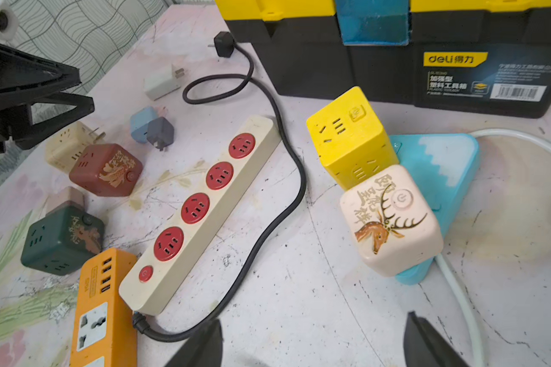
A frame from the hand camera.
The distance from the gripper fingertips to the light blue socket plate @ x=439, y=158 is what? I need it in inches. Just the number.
8.3
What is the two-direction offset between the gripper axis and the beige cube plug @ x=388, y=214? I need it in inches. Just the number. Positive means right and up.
(2.1, -0.9)
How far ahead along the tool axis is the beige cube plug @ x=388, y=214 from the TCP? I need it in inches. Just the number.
4.0
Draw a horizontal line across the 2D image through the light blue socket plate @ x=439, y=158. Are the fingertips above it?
no
